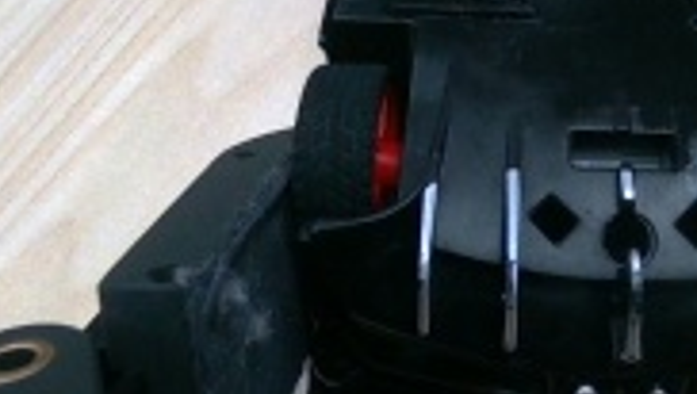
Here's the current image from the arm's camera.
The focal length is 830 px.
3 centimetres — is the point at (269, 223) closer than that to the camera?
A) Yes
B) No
B
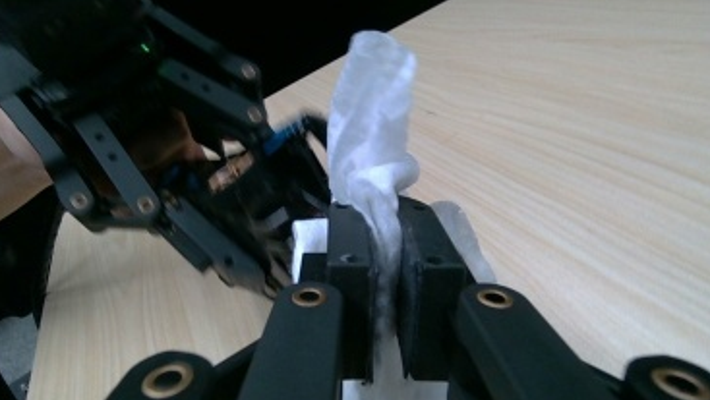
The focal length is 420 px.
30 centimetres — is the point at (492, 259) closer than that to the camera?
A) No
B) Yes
B
